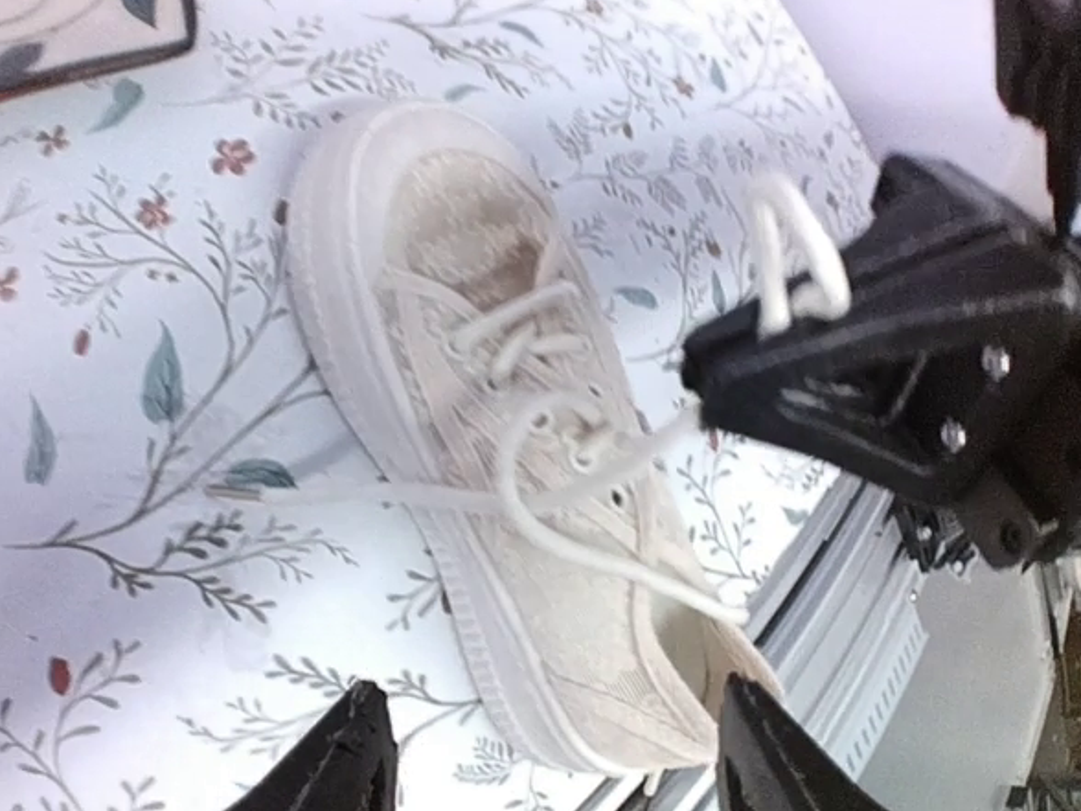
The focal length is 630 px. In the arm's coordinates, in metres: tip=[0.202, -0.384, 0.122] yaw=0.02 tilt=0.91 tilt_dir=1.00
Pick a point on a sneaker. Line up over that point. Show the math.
Sneaker: at (458, 333)
Spot straight below the gripper: (347, 634)
Gap right in the picture ≈ 0.011 m
Gap up in the picture ≈ 0.087 m
Picture right, in the arm's axes = (cos(yaw), sin(yaw)) = (cos(0.02), sin(0.02)) = (1.000, 0.020)
Picture up, in the arm's axes = (-sin(yaw), cos(yaw)) = (-0.020, 1.000)
Move = gap right × picture right + gap up × picture up = 0.011 × (1.000, 0.020) + 0.087 × (-0.020, 1.000) = (0.009, 0.087) m
Target = tip + move = (0.202, -0.384) + (0.009, 0.087) = (0.211, -0.297) m
Distance to move = √(0.009² + 0.087²) = 0.087 m
Lined up before moving (within 0.02 m)? 0.087 ≥ 0.02, so no
